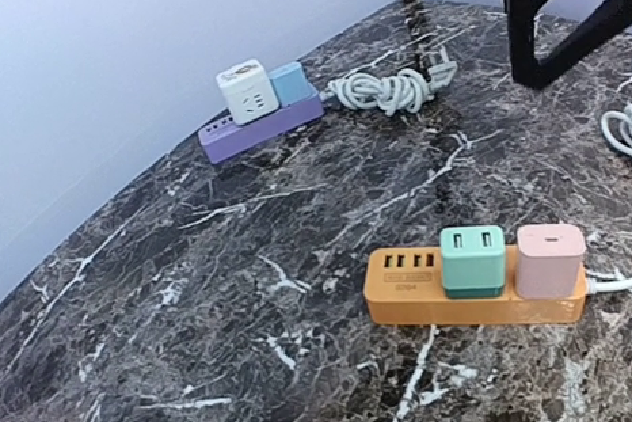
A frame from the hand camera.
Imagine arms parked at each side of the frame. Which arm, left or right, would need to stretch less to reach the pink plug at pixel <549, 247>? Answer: right
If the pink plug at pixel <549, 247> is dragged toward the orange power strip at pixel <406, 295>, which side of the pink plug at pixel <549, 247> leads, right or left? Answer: left
